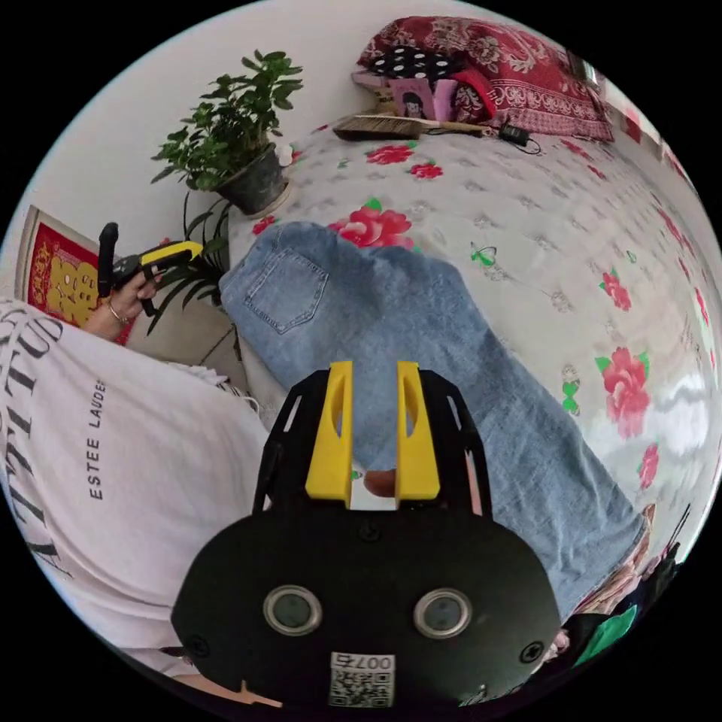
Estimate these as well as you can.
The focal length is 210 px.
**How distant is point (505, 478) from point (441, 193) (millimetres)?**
776mm

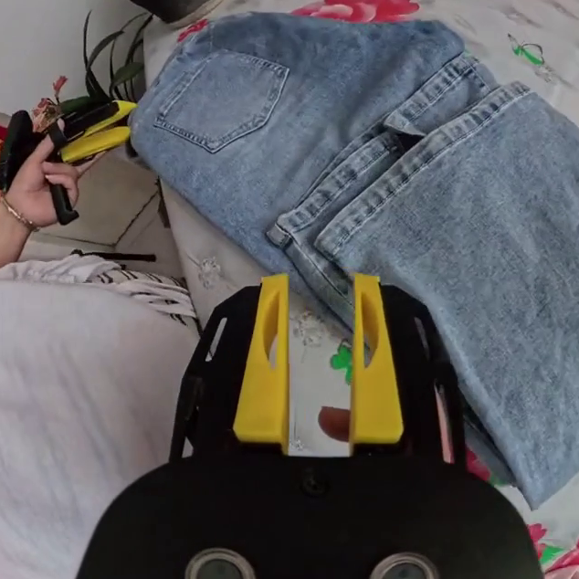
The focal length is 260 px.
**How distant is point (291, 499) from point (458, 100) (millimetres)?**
406mm

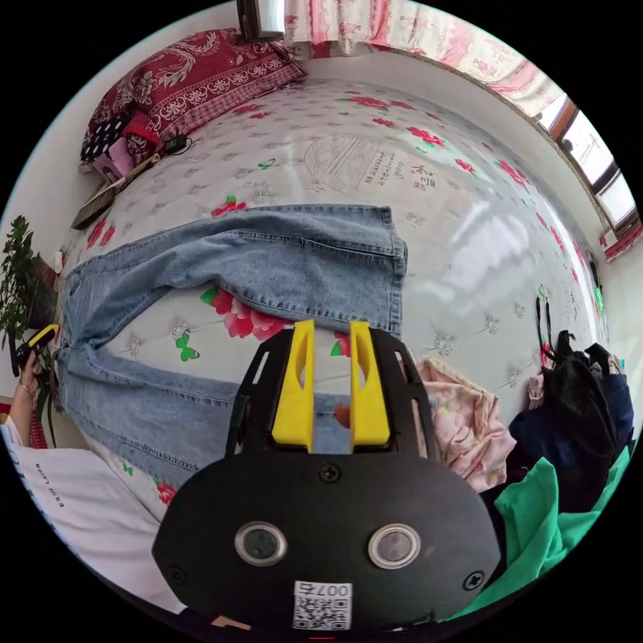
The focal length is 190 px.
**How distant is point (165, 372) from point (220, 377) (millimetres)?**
153mm

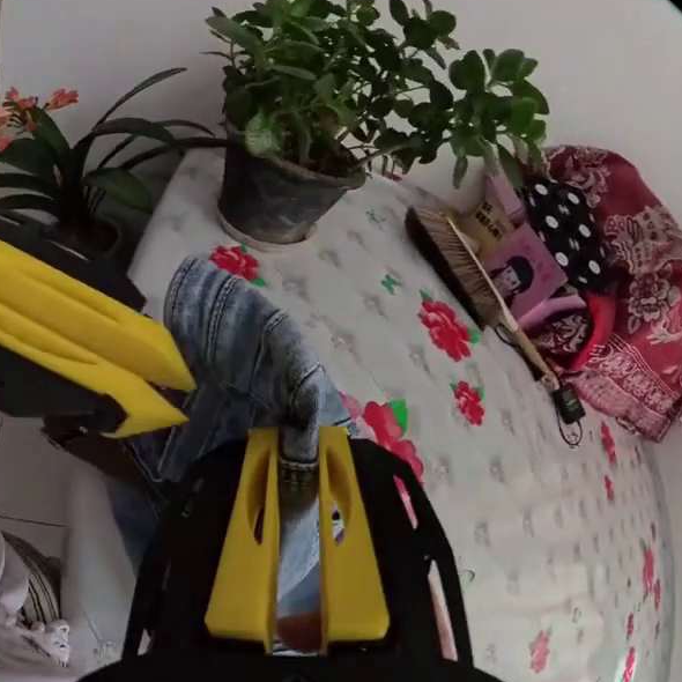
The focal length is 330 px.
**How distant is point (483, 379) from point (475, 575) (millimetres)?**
559mm

